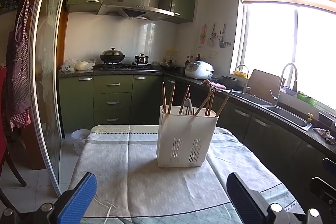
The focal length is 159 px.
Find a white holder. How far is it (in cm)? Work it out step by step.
Position in the image: (186, 137)
Opposite edges: (157, 135), (211, 140)
Size in the image = √((211 - 157)² + (140 - 135)²) = 54 px
Physical size ≈ 14.1 cm
Distance from the camera = focal length × physical size / size in the image = 159 × 14.1 / 54 = 41.5 cm
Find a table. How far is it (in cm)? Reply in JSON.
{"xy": [152, 219], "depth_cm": 27.7}
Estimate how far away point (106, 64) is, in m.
1.830
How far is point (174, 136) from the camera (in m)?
0.382
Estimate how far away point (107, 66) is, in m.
1.780
